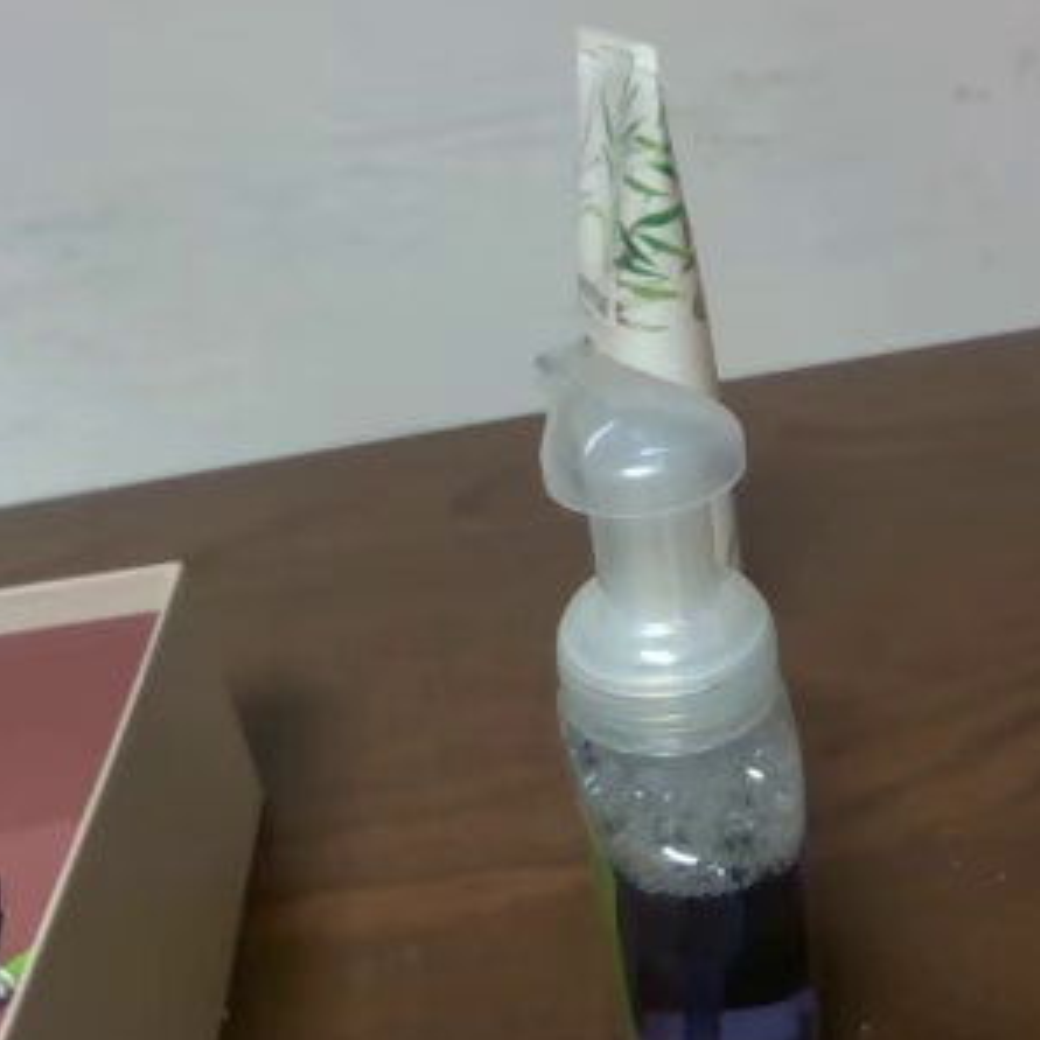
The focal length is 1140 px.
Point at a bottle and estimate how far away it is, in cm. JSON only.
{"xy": [670, 677], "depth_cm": 19.3}
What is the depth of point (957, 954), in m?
0.291
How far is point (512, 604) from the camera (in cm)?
46.2
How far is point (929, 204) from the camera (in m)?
0.573
